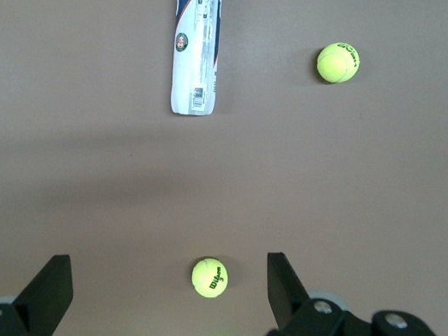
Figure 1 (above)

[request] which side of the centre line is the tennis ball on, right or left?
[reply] right
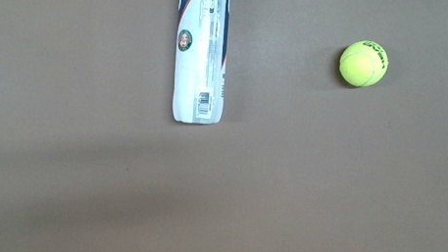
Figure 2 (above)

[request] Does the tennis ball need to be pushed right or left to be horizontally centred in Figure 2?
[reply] left
